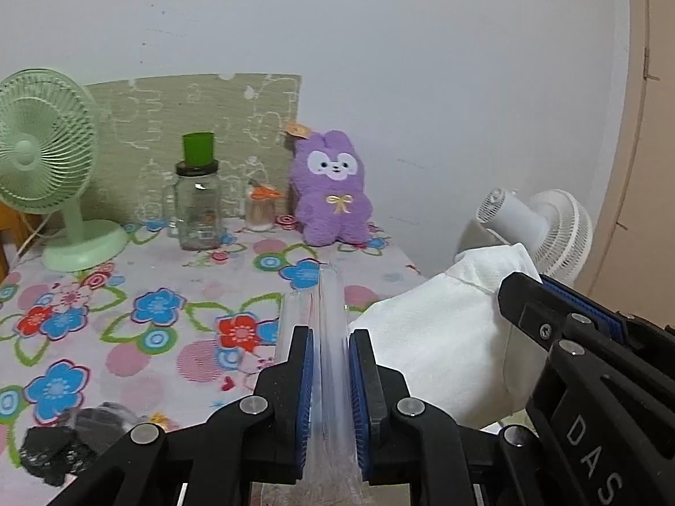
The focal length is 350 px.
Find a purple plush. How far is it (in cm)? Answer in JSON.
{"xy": [328, 170], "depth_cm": 59.9}
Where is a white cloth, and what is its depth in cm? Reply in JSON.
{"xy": [442, 333], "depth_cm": 13.3}
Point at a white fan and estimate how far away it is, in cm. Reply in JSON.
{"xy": [550, 224], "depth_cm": 67.2}
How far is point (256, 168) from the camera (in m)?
0.665
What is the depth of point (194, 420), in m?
0.274
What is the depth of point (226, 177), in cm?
65.7
